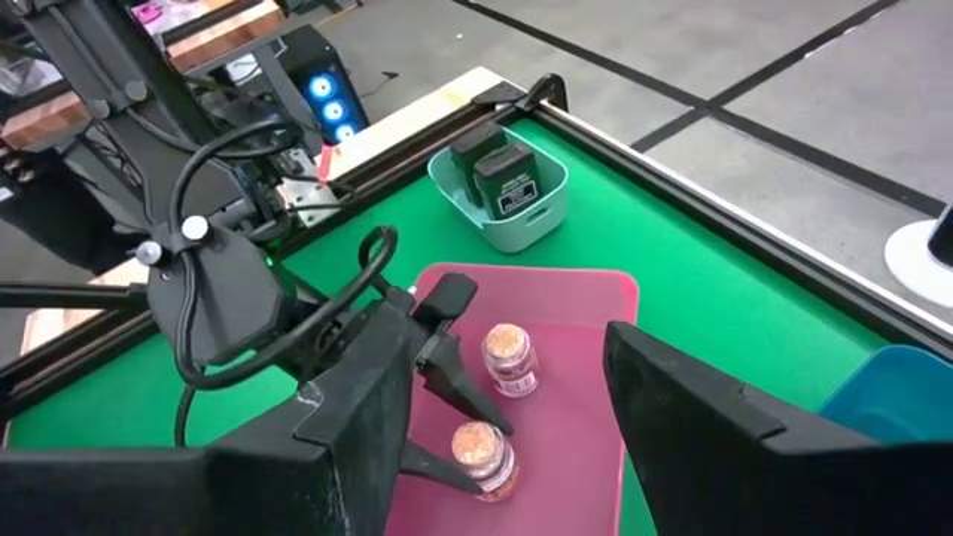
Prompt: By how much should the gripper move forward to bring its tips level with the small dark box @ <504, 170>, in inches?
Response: 15 inches more.

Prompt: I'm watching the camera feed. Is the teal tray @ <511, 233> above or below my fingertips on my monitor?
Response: In the picture, the teal tray @ <511, 233> is above the fingertips.

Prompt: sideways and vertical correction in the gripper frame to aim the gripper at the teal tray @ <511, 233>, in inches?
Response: The gripper should go 1 inch right and 3 inches down.

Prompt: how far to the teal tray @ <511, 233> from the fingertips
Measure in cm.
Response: It measures 37 centimeters.

